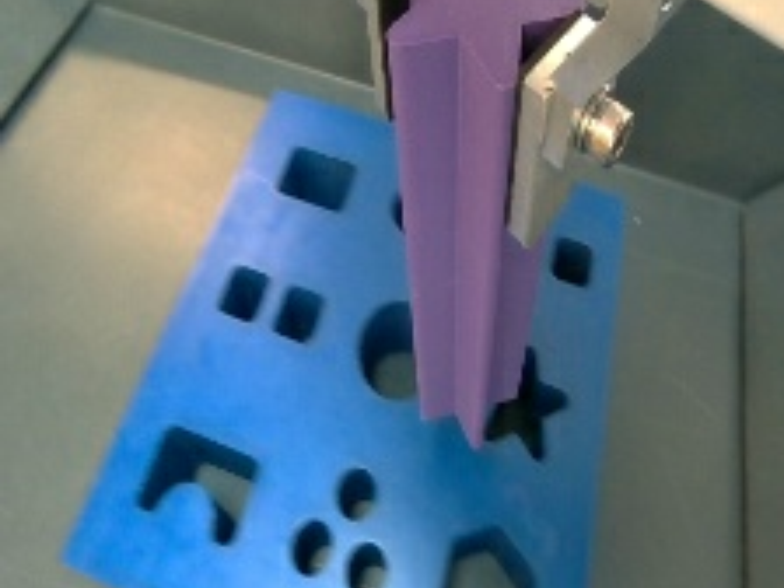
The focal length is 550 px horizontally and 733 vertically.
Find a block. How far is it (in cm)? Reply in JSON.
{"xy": [271, 481], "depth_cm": 26.0}
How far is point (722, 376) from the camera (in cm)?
34.2
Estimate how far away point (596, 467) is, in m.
0.268
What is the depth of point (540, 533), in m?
0.254
